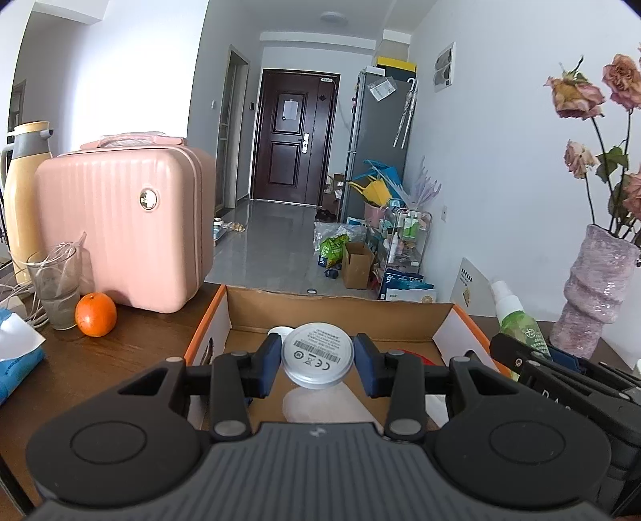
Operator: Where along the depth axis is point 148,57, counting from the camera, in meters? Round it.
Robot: Point 148,57 sits about 1.90 m away.
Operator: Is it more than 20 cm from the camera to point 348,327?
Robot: Yes.
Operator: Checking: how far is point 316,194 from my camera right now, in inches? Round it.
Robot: It's about 180 in away.
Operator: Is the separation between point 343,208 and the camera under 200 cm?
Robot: No.
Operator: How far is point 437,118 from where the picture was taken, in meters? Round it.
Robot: Around 1.87 m.
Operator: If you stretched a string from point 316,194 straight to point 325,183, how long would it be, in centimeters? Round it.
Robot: Roughly 22 cm in a straight line.
